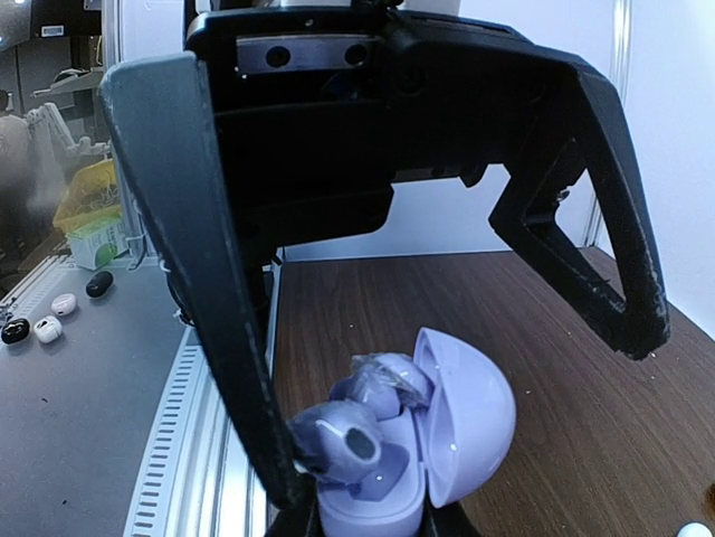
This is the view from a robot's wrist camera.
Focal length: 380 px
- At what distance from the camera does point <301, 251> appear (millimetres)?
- 708 millimetres, roughly.
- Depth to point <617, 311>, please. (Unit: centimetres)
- I'd say 8.5 centimetres.
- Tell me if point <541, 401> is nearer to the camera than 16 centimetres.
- Nope.
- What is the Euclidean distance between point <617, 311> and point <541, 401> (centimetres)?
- ~35.5 centimetres
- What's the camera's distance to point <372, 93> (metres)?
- That's 0.092 metres.
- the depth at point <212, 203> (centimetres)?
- Around 5.1 centimetres.
